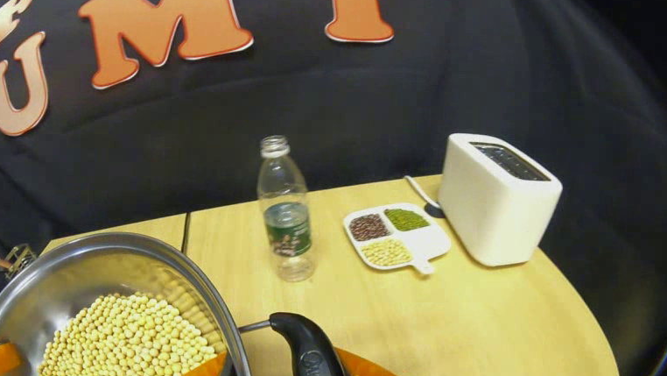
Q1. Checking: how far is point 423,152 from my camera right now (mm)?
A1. Around 632 millimetres

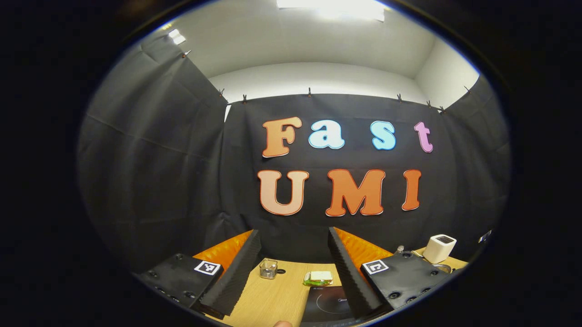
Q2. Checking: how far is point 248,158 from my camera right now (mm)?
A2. Around 1044 millimetres

